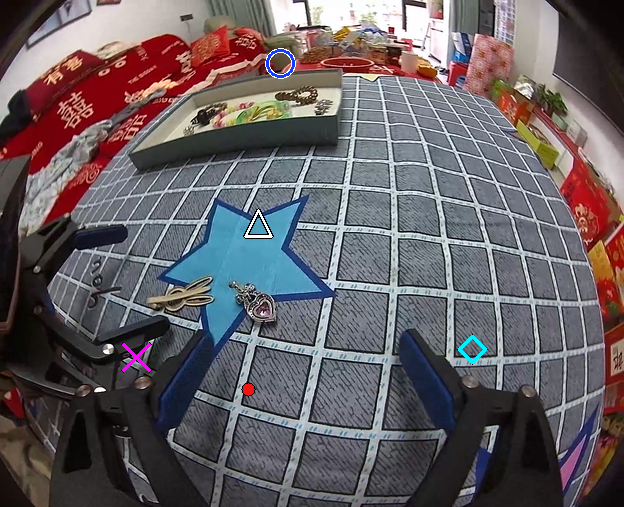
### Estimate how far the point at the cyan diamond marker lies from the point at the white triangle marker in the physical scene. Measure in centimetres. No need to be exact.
18 cm

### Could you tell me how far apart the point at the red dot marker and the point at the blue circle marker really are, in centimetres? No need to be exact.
270 cm

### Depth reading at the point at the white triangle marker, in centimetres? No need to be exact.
18 cm

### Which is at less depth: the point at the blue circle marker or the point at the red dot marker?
The point at the red dot marker

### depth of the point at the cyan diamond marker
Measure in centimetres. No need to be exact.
11 cm

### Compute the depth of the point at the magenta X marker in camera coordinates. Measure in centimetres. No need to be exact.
14 cm

